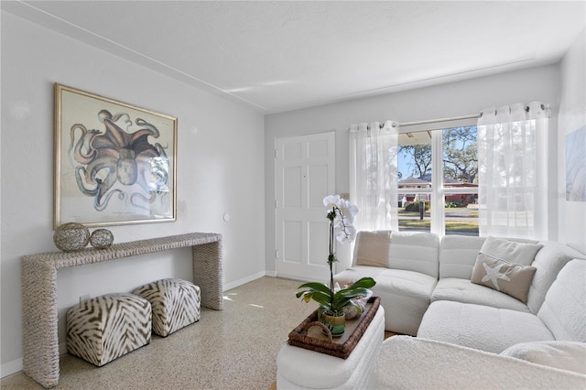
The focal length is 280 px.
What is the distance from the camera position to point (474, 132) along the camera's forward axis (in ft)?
10.7

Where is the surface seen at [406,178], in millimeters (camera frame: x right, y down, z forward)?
(1460, -205, 3648)

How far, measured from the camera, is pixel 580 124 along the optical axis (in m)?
2.23

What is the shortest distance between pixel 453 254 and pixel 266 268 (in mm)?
2710

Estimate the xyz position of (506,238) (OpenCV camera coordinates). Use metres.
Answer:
(2.08, 0.42, 2.77)

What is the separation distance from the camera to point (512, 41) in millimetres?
2414

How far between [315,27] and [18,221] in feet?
8.63

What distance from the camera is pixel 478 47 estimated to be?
2496 mm

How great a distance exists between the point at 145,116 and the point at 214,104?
3.35 ft

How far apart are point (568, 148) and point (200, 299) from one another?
12.2 ft

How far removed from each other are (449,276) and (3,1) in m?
4.19

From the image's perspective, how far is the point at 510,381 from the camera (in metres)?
0.65

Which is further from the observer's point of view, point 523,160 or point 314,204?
point 314,204

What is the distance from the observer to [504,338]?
64.0 inches

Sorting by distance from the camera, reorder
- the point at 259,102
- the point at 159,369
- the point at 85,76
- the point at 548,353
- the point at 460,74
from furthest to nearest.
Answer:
the point at 259,102 > the point at 460,74 > the point at 85,76 > the point at 159,369 > the point at 548,353

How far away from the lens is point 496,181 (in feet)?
9.78

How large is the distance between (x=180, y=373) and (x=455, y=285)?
2335 millimetres

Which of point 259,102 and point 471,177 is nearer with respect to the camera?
point 471,177

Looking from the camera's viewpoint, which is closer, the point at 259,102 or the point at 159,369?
the point at 159,369

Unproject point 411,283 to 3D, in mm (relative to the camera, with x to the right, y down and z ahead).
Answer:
(1094, 815, 2629)

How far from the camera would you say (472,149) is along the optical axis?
3.30 metres

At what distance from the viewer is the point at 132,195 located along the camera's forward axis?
2771 mm

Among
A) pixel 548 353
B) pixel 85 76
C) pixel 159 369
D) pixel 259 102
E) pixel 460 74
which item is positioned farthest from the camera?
pixel 259 102
